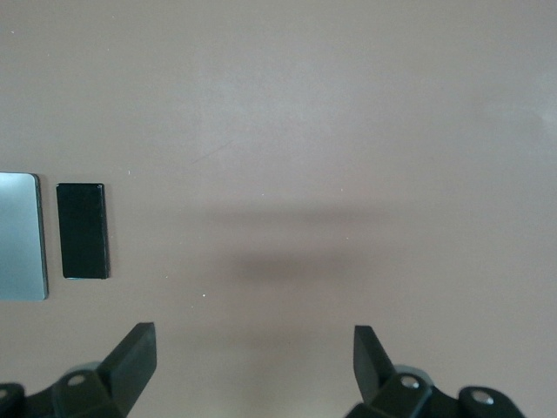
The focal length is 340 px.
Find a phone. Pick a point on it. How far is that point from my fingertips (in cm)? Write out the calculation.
Where the fingertips would meet: pixel (258, 333), depth ≈ 16.4 cm
Phone: pixel (82, 208), depth ≈ 53.5 cm
Ahead = object depth − fingertip depth = 53.5 − 16.4 = 37.1 cm
Right of the fingertips ≈ -30.7 cm
Down from the fingertips ≈ -6.3 cm
Straight-line distance = √(ahead² + right² + down²) = √(37.1² + (-30.7)² + (-6.3)²) = 48.6 cm
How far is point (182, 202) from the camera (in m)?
0.544
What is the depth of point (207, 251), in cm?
55.7
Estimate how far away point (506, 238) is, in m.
0.559
